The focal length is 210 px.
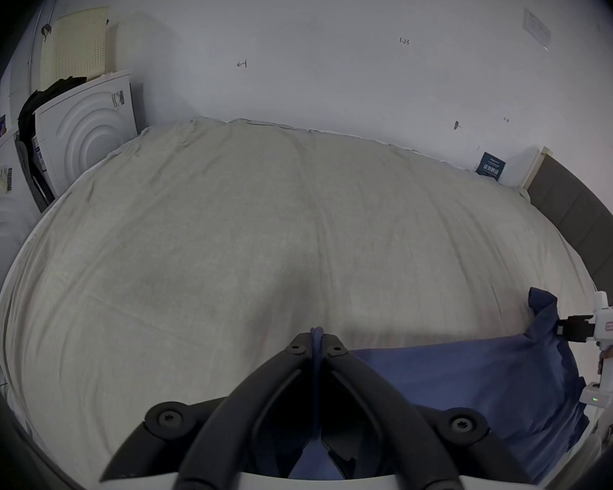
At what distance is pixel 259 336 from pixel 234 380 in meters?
0.054

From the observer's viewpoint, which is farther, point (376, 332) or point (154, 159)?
point (154, 159)

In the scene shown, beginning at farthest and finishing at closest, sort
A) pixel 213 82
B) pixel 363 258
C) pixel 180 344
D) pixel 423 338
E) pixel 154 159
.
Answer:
pixel 213 82, pixel 154 159, pixel 363 258, pixel 423 338, pixel 180 344

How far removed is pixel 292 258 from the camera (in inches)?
10.78

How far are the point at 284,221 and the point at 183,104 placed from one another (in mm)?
997

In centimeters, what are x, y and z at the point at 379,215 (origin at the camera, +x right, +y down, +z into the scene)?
(13.3, -5.4, 36.1)

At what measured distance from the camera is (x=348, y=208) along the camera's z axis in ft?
1.190

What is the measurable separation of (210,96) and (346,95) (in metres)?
0.623

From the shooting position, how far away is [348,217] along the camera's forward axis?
34.5 centimetres

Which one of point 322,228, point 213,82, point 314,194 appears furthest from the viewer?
point 213,82

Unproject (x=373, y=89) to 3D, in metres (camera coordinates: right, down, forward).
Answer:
(0.263, -0.638, 0.664)

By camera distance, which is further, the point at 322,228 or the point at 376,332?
the point at 322,228

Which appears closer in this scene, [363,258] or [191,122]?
[363,258]

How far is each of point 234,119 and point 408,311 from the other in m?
0.935

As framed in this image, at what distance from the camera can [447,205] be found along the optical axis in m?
0.435

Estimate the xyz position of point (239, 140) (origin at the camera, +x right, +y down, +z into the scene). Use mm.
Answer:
(-209, -316, 565)

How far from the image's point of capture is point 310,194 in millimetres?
381

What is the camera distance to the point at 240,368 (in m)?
0.177

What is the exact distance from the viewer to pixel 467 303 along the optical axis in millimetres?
246

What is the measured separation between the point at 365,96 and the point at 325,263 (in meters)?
0.791

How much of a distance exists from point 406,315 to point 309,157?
0.432 m

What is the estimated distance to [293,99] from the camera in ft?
2.444

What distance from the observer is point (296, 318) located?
0.719ft
